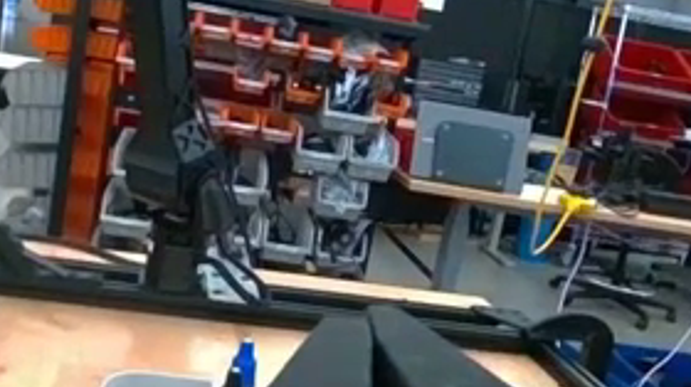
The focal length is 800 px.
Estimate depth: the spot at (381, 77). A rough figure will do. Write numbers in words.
eight feet
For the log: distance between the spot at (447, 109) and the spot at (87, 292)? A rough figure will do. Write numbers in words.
six feet
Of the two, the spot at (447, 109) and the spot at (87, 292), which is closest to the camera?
the spot at (87, 292)
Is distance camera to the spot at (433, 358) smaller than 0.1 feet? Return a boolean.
false
